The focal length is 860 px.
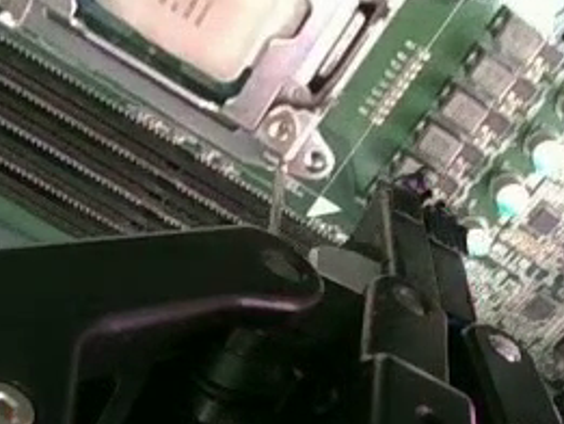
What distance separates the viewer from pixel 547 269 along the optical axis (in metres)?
0.227

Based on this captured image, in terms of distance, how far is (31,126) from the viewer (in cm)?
22.3

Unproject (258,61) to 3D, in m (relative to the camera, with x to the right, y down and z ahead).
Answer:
(-0.005, -0.035, 0.204)

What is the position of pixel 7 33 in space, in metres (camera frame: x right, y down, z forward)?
(-0.066, -0.042, 0.215)

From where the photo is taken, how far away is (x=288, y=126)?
0.212 m

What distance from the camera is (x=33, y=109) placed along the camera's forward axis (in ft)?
0.723

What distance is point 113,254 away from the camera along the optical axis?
0.098m

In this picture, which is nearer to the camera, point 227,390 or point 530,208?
point 227,390

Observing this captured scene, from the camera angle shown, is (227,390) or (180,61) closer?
(227,390)

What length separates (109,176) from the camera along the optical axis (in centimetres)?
22.7

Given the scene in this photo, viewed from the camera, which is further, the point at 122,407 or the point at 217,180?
the point at 217,180

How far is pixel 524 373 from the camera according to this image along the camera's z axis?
118 mm

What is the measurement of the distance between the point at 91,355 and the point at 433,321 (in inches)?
2.05

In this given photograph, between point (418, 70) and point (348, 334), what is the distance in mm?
108

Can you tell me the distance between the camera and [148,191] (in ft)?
0.747

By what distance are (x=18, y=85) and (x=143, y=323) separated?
5.67 inches

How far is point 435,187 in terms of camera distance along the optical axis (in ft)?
0.720

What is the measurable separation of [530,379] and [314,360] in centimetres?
3.2

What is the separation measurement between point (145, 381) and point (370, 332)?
2.9 centimetres

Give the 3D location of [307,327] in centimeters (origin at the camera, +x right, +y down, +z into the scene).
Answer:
(0.3, 1.5, 10.9)

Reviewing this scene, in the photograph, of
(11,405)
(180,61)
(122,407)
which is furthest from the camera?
(180,61)

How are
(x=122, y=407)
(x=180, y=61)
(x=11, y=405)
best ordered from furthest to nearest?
(x=180, y=61) > (x=122, y=407) > (x=11, y=405)

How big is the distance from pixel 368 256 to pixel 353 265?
14 mm
